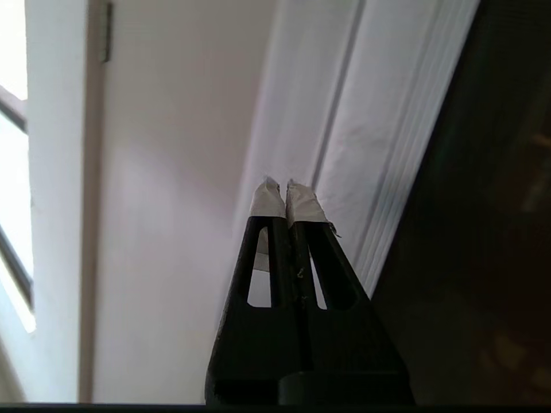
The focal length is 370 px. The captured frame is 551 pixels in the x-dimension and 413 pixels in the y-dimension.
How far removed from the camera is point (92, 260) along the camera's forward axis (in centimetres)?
85.3

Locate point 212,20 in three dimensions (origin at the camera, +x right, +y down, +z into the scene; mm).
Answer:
(-84, -243, 477)

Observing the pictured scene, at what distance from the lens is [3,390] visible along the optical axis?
159.1 centimetres

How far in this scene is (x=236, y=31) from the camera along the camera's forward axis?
17.59 inches

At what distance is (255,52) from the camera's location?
0.428 metres

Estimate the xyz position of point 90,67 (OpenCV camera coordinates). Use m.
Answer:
(-0.367, -0.275, 0.707)

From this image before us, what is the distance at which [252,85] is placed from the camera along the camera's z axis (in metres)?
0.439

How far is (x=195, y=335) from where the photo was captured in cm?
59.2

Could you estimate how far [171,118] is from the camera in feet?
1.850

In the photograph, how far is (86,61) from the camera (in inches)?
27.45

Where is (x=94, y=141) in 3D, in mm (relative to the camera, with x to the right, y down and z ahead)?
(-384, -137, 760)

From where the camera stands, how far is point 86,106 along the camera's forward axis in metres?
0.729

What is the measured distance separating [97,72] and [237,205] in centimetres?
46.6
